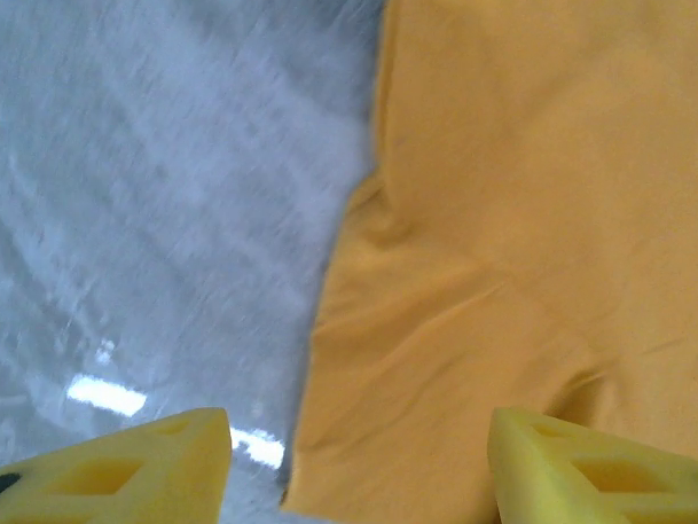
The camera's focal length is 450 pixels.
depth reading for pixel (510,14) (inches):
6.4
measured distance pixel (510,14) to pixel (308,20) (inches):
2.9
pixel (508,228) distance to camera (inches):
6.8
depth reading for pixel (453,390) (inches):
6.9
